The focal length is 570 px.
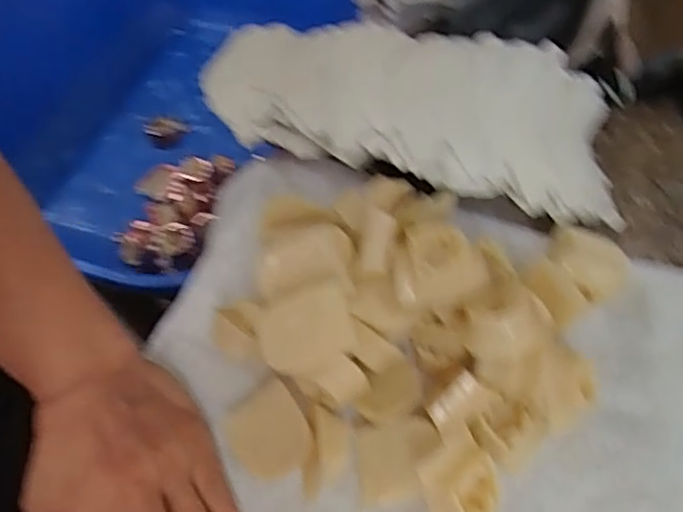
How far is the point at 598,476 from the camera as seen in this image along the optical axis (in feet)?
1.00

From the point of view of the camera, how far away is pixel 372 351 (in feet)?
1.04

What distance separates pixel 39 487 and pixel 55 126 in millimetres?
675

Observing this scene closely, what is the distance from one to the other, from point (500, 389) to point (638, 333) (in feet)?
0.37

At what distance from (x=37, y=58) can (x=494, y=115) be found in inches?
32.78

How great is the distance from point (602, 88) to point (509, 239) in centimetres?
15.8

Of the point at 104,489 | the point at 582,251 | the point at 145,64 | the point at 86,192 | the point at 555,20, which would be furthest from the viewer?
the point at 145,64

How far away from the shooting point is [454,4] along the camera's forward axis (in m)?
0.48

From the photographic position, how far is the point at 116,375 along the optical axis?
324 mm

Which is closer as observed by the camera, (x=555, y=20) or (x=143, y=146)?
(x=555, y=20)

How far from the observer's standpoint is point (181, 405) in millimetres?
326

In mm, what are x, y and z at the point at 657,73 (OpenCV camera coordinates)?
(249, -144, 428)

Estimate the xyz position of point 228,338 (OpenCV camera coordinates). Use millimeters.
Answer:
(-60, 44, 322)

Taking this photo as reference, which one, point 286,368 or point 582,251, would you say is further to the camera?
point 582,251

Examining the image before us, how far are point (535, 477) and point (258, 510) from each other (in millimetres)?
148

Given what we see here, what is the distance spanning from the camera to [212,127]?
80.5 cm

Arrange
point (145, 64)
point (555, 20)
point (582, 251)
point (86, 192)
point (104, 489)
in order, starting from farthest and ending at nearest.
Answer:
point (145, 64) > point (86, 192) > point (555, 20) > point (582, 251) > point (104, 489)

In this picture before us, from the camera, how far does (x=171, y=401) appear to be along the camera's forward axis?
0.33m

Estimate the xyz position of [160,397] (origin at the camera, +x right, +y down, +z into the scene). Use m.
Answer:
(-0.097, 0.077, 0.325)

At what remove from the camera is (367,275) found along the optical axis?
30.9 centimetres

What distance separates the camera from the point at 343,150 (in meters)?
0.39

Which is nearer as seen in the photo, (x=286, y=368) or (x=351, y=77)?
(x=286, y=368)

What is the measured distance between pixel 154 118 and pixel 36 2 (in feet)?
0.99
